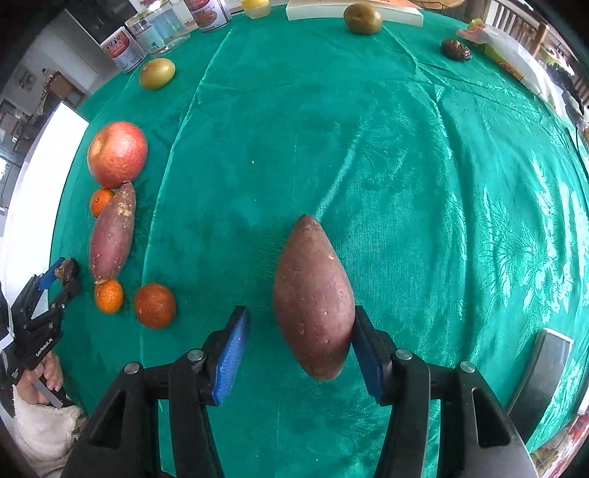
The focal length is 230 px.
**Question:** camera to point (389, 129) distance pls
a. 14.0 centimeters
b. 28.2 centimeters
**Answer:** a

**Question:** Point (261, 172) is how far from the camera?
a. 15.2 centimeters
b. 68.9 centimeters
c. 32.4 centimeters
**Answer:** a

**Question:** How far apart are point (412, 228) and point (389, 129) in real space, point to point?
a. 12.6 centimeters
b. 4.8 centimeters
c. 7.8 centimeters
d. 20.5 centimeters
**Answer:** c

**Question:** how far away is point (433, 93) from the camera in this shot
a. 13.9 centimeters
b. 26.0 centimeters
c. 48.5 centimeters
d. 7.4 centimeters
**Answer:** a

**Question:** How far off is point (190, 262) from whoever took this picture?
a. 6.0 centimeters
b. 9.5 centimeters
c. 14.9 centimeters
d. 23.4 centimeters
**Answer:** c

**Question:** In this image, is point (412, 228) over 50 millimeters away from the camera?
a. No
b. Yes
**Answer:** b

